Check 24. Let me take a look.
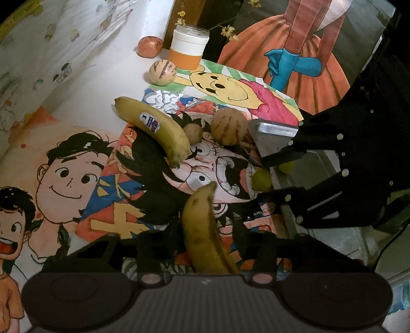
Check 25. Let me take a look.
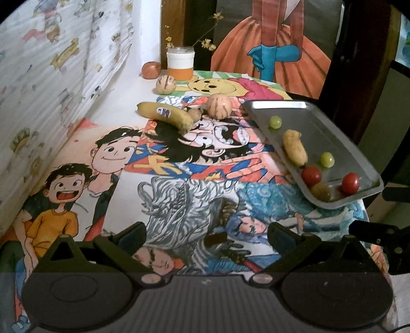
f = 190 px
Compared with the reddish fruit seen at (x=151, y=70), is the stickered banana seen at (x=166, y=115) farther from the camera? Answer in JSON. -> {"result": false}
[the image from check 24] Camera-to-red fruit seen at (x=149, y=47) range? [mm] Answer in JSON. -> {"result_mm": 364}
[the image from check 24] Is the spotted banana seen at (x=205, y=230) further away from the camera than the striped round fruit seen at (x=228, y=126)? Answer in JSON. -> {"result": false}
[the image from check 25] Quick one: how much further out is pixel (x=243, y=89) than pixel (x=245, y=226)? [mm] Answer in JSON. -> {"result_mm": 317}
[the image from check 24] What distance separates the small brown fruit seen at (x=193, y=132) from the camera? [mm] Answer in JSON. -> {"result_mm": 228}
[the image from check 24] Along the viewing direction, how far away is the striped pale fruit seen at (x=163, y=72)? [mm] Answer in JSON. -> {"result_mm": 289}
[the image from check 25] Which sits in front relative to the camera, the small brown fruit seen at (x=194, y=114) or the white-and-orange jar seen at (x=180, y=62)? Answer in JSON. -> {"result": "small brown fruit"}
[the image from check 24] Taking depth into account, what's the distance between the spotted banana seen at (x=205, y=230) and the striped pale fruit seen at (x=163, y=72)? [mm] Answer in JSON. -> {"result_mm": 277}
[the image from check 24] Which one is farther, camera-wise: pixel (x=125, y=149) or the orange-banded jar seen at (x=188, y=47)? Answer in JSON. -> {"result": "orange-banded jar seen at (x=188, y=47)"}
